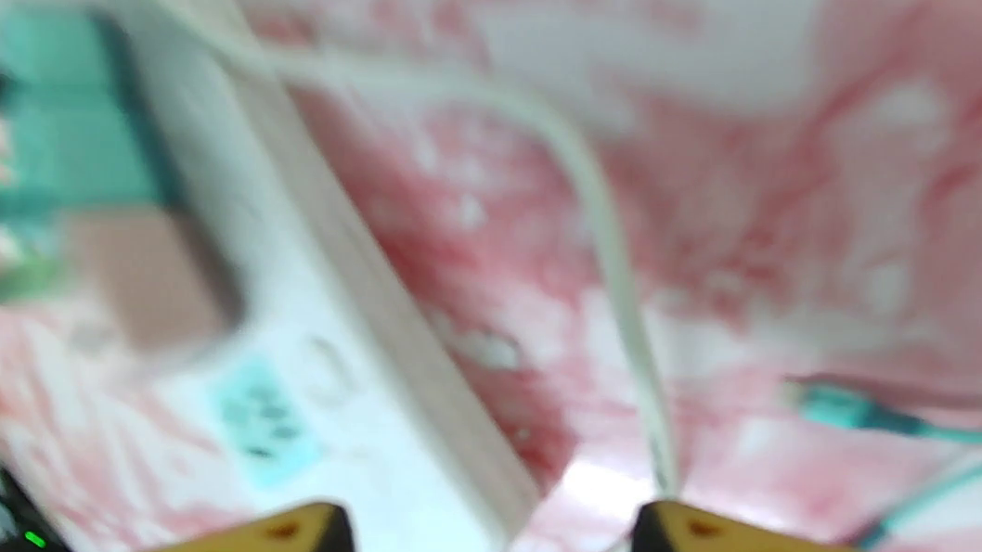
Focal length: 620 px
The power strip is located 70 mm from the end effector's fingertips.
